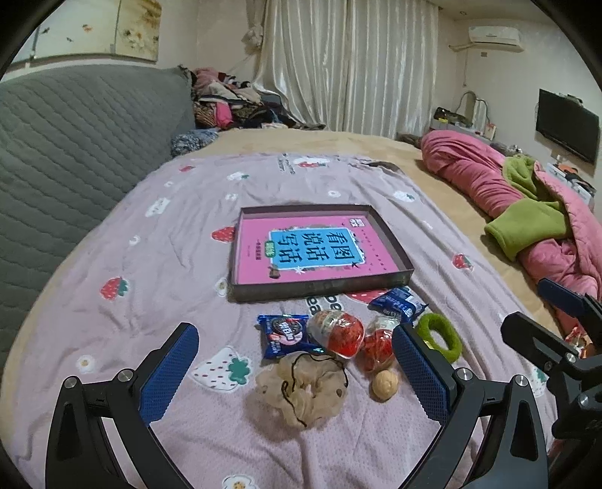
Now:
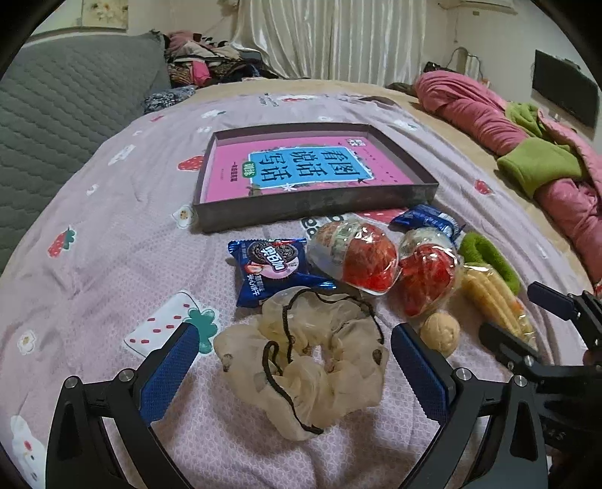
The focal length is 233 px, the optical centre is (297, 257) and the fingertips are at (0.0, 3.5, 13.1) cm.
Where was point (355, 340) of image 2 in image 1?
[329, 383]
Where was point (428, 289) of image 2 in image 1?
[378, 356]
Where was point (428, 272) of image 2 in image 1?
[378, 347]
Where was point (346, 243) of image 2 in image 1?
[330, 327]
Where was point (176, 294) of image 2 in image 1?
[224, 347]
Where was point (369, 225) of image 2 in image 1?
[347, 316]
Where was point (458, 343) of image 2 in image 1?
[398, 389]
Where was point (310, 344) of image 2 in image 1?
[304, 383]
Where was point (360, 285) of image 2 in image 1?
[337, 351]
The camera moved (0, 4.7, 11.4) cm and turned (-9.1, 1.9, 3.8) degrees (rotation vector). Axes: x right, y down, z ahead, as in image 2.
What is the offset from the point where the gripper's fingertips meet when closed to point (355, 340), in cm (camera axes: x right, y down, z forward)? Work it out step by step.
Match in image 1: (329, 383)
Lens distortion: too large to triangulate
Depth by eye: about 12.2 cm
Right of the camera: about 3.3 cm
Down from the camera: about 4.7 cm
Offset = (right, down, depth) - fingertips = (3.3, 4.7, 12.2) - (0.0, 3.5, 13.1) = (3.3, 1.2, -0.9) cm
Between the fingers? maybe
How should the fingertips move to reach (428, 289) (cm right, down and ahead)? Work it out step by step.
Match in image 1: (378, 356)
Lens distortion: significant, but it mostly cancels in the depth
Without the rotation = (378, 356) rotated by (9.1, -1.9, -3.8) degrees = (370, 309)
Disparity in x = 370 - 428 = -58 px
Pixels from centre = 370 - 297 = 73 px
Depth = (focal length * move right - pixels from centre * move ahead) / disparity = (233 * 0 - 73 * 11.4) / (-58) = (0 - 832.2) / (-58) = -832.2 / (-58) = 14.3 cm
Right of the camera: about 9.1 cm
Down from the camera: about 2.2 cm
Offset = (right, down, depth) - fingertips = (9.1, 2.2, 14.3) - (0.0, 3.5, 13.1) = (9.1, -1.3, 1.2) cm
Between the fingers? no
